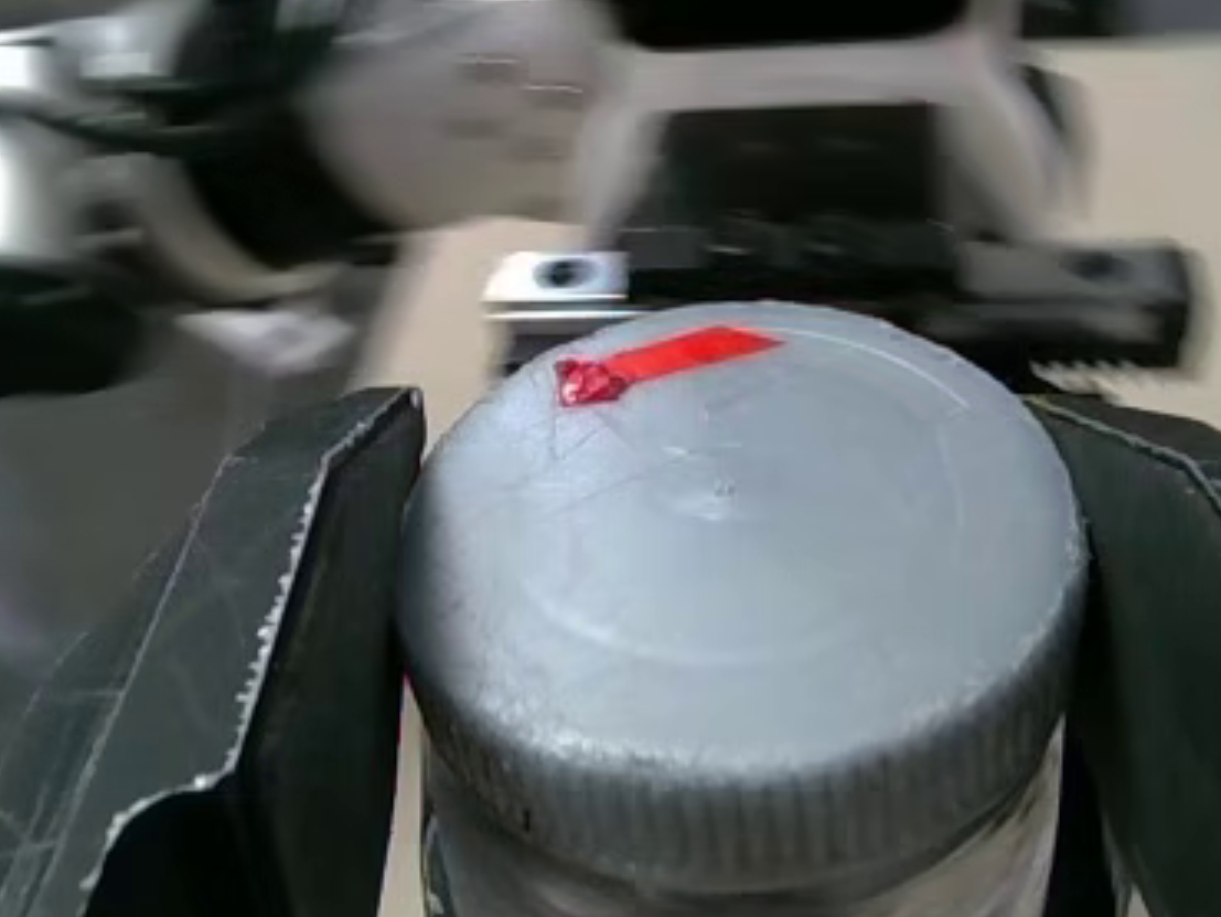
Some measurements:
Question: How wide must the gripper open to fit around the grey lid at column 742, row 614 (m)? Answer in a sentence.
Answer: The grey lid at column 742, row 614 is roughly 0.043 m across.

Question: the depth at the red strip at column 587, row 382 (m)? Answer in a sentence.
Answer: The red strip at column 587, row 382 sits 0.096 m from the camera.

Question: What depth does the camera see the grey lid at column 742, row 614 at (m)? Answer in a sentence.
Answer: The z-distance from the camera to the grey lid at column 742, row 614 is 0.082 m.

